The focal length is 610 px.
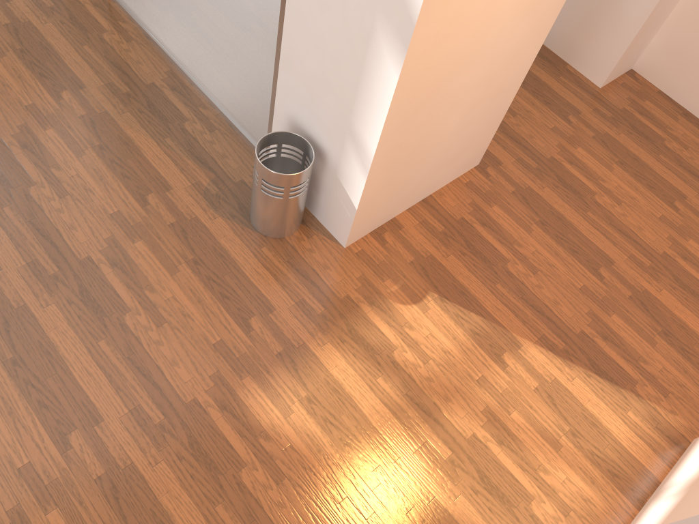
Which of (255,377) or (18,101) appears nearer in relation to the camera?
(255,377)

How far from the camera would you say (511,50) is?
2.51 meters

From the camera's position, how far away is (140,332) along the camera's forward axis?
2.45 meters

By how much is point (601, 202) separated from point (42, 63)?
3094 millimetres

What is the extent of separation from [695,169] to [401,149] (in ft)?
7.34

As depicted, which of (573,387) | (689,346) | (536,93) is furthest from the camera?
(536,93)

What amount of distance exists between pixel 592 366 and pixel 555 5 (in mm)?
1579

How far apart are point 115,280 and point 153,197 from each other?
18.5 inches

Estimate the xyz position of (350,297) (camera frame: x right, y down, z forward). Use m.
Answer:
(0.00, 0.16, 2.73)

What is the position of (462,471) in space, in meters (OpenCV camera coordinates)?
(0.45, 0.82, 2.39)

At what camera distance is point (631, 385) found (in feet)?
9.02

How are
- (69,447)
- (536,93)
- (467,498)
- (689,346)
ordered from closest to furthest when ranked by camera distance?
(69,447) → (467,498) → (689,346) → (536,93)

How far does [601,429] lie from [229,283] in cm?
173

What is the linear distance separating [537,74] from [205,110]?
2.14 m

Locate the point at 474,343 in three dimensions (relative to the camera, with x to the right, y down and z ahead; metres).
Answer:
(0.56, 0.37, 2.72)

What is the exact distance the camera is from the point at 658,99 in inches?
158

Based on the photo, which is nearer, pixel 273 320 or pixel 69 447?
pixel 69 447

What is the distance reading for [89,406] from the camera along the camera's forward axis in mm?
2258

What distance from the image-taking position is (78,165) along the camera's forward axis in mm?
2847

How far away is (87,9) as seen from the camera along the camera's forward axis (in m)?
3.45

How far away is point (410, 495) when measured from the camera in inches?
90.5

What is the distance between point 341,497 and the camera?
2.25m

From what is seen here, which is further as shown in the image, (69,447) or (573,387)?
(573,387)
